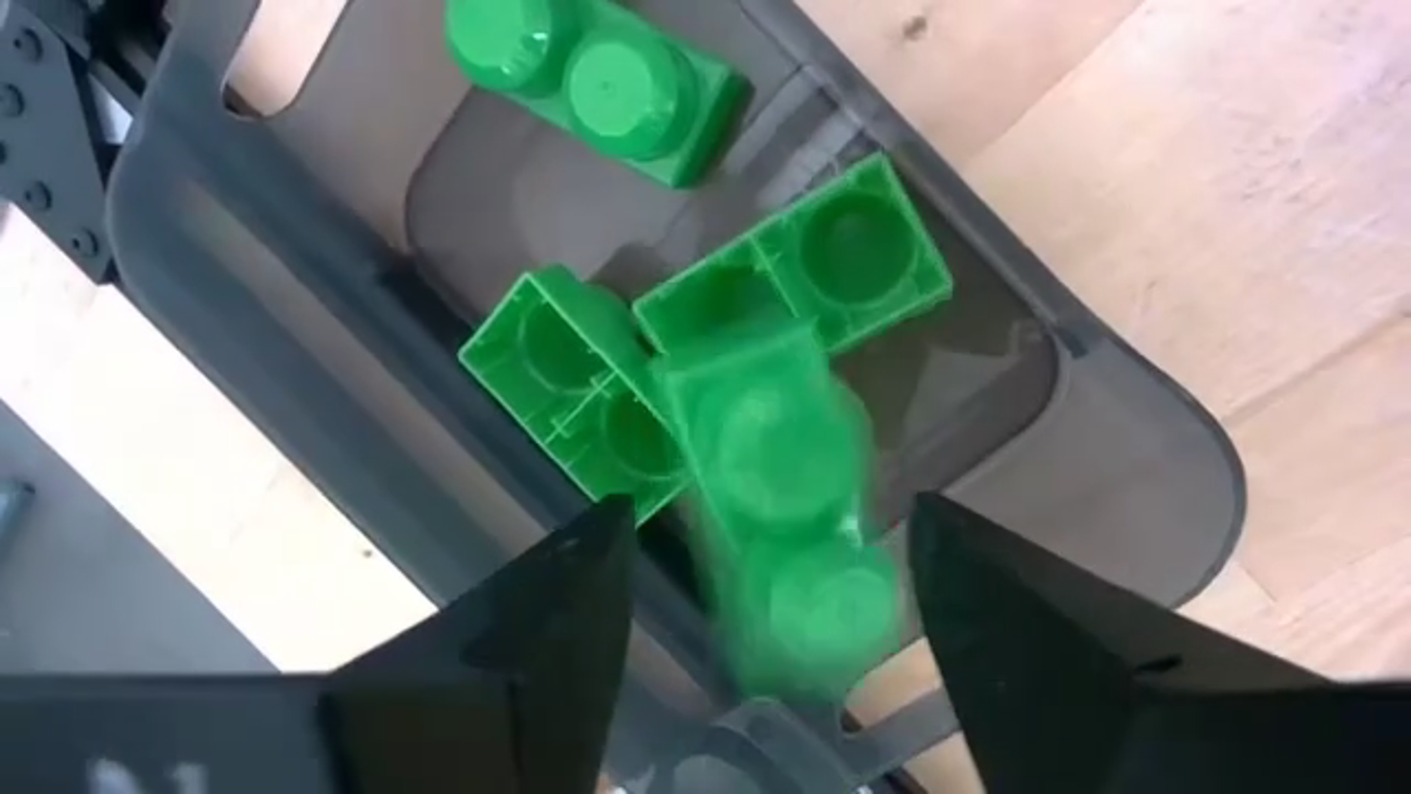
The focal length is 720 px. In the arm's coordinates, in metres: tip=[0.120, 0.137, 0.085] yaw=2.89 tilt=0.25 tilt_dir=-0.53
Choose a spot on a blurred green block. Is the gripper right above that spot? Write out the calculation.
Blurred green block: at (785, 519)
Spot straight below the gripper: (809, 442)
Offset right in the image ≈ -0.004 m
Offset up in the image ≈ -0.017 m
Image right, in the arm's axes = (cos(yaw), sin(yaw)) = (cos(2.89), sin(2.89)) = (-0.969, 0.249)
Image up, in the arm's axes = (-sin(yaw), cos(yaw)) = (-0.249, -0.969)
Move = offset right · image right + offset up · image up = -0.004 · (-0.969, 0.249) + (-0.017) · (-0.249, -0.969) = (0.008, 0.015) m
Goal = tip + move = (0.120, 0.137) + (0.008, 0.015) = (0.128, 0.152) m
Length of the move = √(0.008² + 0.015²) = 0.017 m
Lined up (within 0.02 m)? 0.017 < 0.02, so yes
